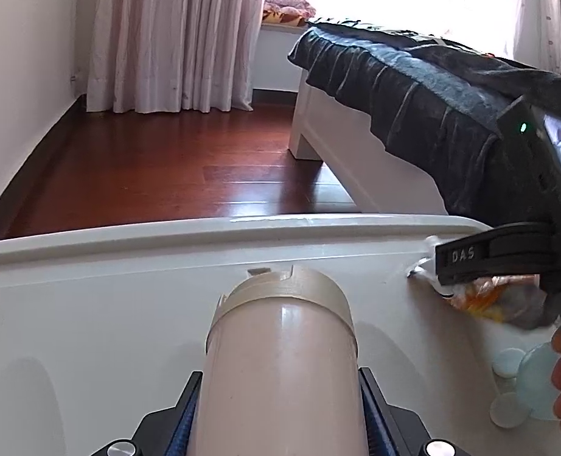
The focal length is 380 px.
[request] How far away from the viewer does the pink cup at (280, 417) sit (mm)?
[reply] approx. 72 mm
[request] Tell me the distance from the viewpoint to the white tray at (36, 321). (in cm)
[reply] approx. 21.8 cm
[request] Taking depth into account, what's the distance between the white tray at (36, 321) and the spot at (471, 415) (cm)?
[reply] approx. 31.2 cm
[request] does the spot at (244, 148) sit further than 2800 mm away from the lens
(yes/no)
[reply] no
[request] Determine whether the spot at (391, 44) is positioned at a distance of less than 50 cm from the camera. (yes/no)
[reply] no
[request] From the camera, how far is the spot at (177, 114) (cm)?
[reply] approx. 172.2 cm
